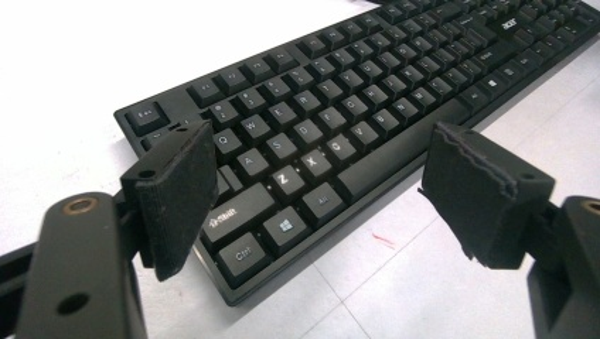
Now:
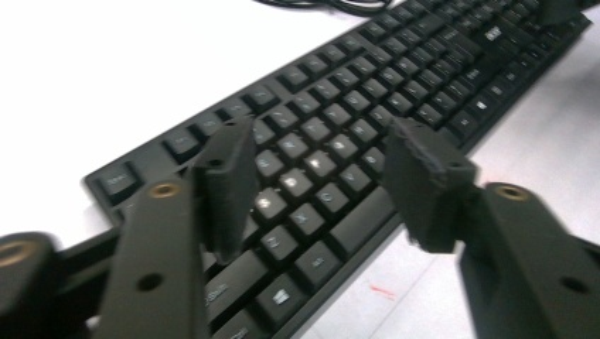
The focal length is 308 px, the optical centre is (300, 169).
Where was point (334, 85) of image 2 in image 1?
[350, 54]
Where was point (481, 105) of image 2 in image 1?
[493, 83]
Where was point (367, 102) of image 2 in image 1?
[380, 71]
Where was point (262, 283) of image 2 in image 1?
[269, 212]
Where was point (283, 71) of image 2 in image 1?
[304, 39]
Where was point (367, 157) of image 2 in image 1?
[377, 116]
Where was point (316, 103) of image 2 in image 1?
[331, 68]
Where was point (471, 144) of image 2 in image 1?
[481, 118]
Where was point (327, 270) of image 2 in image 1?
[331, 208]
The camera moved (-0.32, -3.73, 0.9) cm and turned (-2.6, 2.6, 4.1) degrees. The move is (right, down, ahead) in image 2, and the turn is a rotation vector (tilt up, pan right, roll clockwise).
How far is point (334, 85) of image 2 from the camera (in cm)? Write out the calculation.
Same point in image 1: (350, 54)
Lens distortion: small
With the camera's turn undone = (350, 54) rotated by (2.6, -2.6, -4.1) degrees = (328, 36)
Shift in y = 36 - 85 = -49 px
Pixels from centre = 36 - 169 = -133 px
Depth = (focal length · move down - pixels from centre · move ahead) / shift = (308 · (-3.73) - (-133) · 0.9) / (-49) = (-1148.84 - (-119.7)) / (-49) = -1029.14 / (-49) = 21.0 cm
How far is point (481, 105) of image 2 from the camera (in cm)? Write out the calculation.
Same point in image 1: (493, 83)
Lens distortion: small
With the camera's turn undone = (493, 83) rotated by (2.6, -2.6, -4.1) degrees = (470, 57)
Shift in y = 57 - 105 = -48 px
Pixels from centre = 57 - 169 = -112 px
Depth = (focal length · move down - pixels from centre · move ahead) / shift = (308 · (-3.73) - (-112) · 0.9) / (-48) = (-1148.84 - (-100.8)) / (-48) = -1048.04 / (-48) = 21.8 cm
